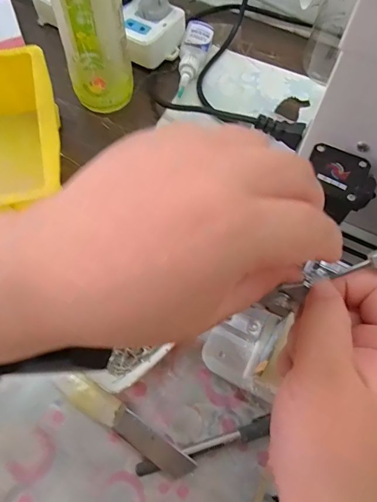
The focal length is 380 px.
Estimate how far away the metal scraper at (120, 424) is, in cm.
28.7
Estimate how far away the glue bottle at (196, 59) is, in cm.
45.5
